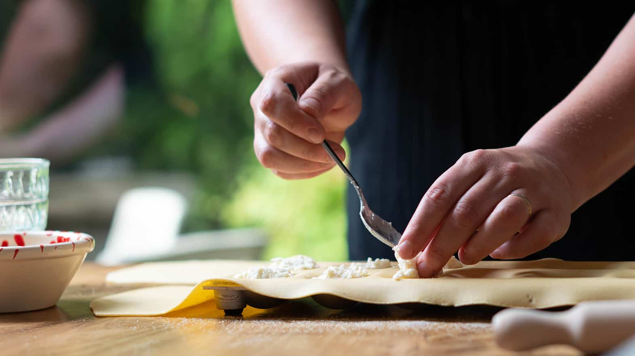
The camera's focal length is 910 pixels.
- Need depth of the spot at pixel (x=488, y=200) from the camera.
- 564 mm
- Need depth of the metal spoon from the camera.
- 630 mm
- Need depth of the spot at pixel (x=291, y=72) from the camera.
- 659 mm
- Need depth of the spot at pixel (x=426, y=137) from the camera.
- 833 mm
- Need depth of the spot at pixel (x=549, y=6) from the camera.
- 794 mm
